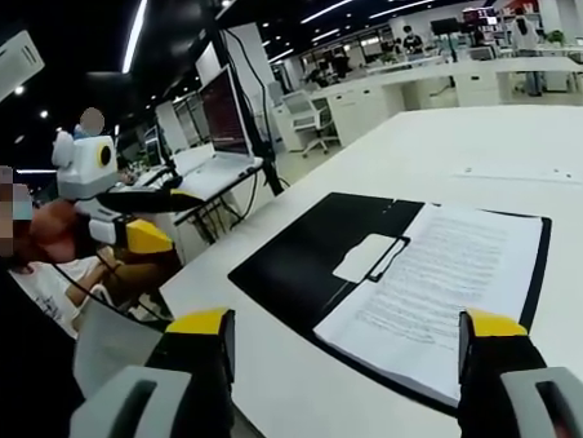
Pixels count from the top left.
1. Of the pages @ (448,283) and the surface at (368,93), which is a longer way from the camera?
the surface at (368,93)
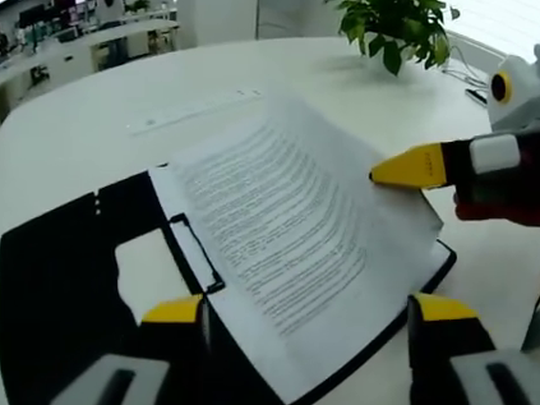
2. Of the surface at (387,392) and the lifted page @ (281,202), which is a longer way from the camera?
the lifted page @ (281,202)
